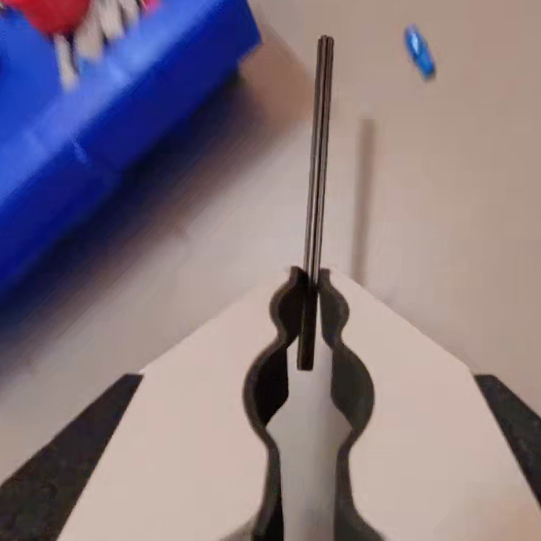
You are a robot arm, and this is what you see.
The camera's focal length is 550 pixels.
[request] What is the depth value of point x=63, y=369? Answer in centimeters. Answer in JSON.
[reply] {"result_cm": 20.7}
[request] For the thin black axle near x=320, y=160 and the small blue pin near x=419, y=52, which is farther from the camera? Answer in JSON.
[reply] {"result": "small blue pin"}
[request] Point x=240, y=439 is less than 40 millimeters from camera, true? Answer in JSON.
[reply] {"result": false}
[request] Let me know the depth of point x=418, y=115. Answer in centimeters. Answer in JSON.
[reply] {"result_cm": 18.8}
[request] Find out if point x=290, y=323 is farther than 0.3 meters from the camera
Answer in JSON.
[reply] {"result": false}
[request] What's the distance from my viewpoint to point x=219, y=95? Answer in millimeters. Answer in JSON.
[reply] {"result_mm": 213}
